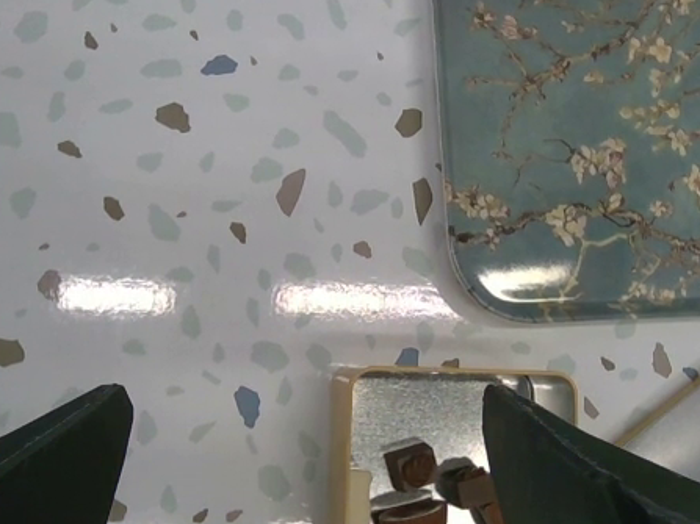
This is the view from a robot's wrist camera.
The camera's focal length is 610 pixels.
Determine the distance from point (x=310, y=437) to point (x=617, y=258). Report lengths in cm. Answer: 20.5 centimetres
Determine the distance from point (x=299, y=318) to point (x=337, y=491). Report lengths in cm. Answer: 9.1 centimetres
Determine the distance from point (x=620, y=520) to point (x=57, y=360). Report lengths in cm. Answer: 28.5 centimetres
